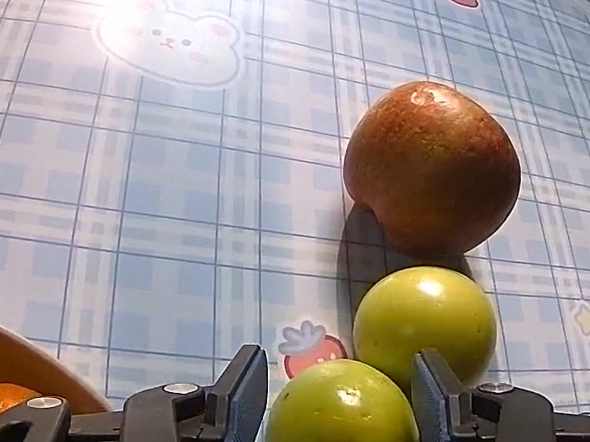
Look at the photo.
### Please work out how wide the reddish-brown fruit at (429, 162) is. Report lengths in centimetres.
6.3 centimetres

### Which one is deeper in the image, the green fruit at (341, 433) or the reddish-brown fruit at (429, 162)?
The reddish-brown fruit

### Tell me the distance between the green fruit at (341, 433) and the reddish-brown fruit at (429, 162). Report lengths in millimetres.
95 millimetres

